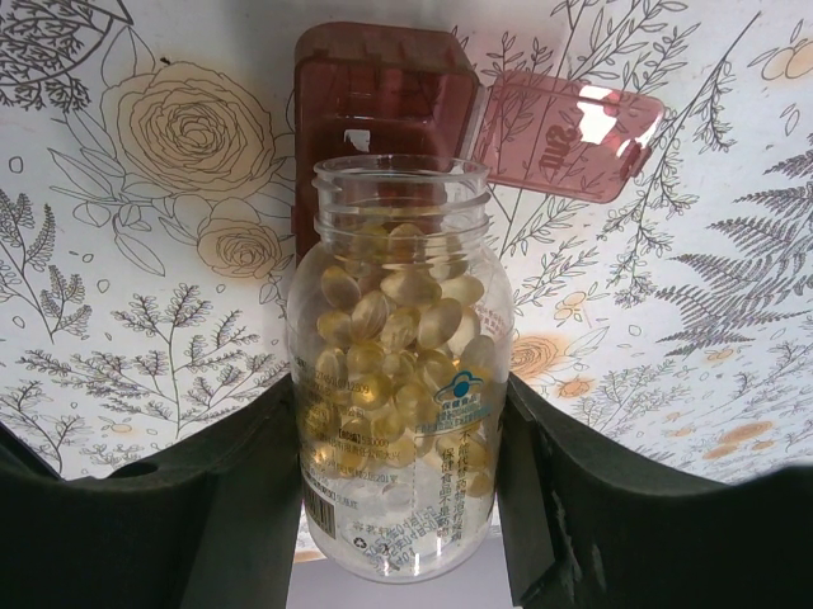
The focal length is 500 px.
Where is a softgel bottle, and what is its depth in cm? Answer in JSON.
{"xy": [402, 310], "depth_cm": 9.9}
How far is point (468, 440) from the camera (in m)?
0.11
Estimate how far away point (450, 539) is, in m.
0.12
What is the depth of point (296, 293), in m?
0.11
